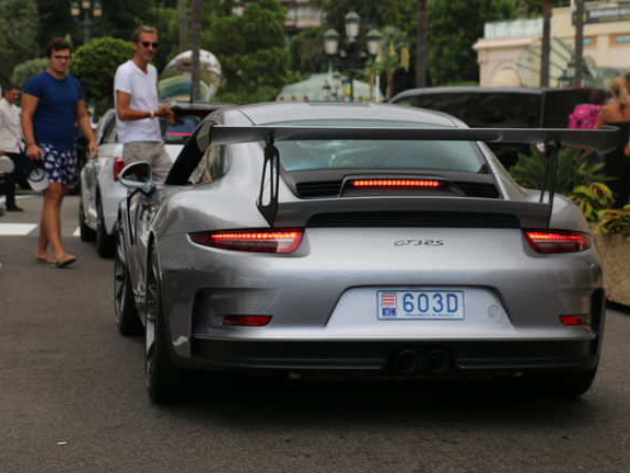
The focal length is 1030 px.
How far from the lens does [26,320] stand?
6697mm

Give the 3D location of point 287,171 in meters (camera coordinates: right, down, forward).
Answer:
(-0.12, -0.27, 4.30)

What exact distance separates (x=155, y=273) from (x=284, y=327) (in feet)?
2.89

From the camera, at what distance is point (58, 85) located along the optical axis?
29.8ft

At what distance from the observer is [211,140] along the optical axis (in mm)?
3745

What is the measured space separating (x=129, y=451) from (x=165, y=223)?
1036 mm

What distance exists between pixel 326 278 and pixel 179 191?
3.41 ft

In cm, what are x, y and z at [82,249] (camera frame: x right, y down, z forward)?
(-249, 13, 1097)

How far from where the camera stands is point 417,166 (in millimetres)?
4503

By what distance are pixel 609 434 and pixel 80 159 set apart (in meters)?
16.7

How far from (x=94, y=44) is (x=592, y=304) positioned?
137 feet

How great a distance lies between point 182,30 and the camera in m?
39.7

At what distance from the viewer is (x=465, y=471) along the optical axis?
140 inches

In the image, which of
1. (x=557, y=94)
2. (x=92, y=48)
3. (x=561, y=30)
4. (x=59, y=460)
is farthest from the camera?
(x=561, y=30)

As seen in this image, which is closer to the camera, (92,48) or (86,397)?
(86,397)

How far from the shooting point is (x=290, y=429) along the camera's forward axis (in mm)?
4085

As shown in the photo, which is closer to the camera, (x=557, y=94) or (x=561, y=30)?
(x=557, y=94)

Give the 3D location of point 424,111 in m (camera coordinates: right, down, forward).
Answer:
(0.57, -0.65, 5.34)

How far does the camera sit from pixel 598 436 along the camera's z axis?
4051 millimetres

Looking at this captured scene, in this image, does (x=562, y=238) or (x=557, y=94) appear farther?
(x=557, y=94)

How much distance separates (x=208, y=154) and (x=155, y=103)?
409cm

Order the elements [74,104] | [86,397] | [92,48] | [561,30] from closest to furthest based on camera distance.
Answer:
[86,397] < [74,104] < [92,48] < [561,30]

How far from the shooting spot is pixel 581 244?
13.4 ft
